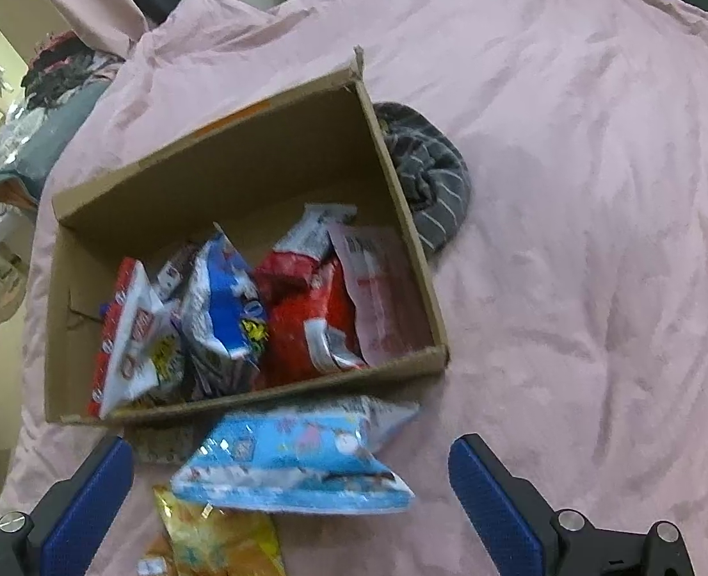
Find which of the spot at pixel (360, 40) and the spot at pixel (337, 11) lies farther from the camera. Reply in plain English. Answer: Between the spot at pixel (360, 40) and the spot at pixel (337, 11), the object deeper in the scene is the spot at pixel (337, 11).
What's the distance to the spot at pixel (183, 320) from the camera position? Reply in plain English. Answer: Measured from the camera, the spot at pixel (183, 320) is 242 millimeters away.
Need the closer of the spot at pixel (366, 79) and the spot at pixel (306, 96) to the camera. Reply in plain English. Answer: Out of the spot at pixel (366, 79) and the spot at pixel (306, 96), closest to the camera is the spot at pixel (306, 96).
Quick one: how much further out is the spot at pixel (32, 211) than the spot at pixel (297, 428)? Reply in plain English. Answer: The range offset of the spot at pixel (32, 211) beyond the spot at pixel (297, 428) is 293 millimeters.
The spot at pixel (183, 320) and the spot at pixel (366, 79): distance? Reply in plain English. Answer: distance from the spot at pixel (183, 320) to the spot at pixel (366, 79) is roughly 462 millimeters
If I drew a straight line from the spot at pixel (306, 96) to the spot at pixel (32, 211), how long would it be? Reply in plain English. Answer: The 3D distance between the spot at pixel (306, 96) and the spot at pixel (32, 211) comes to 525 millimeters.
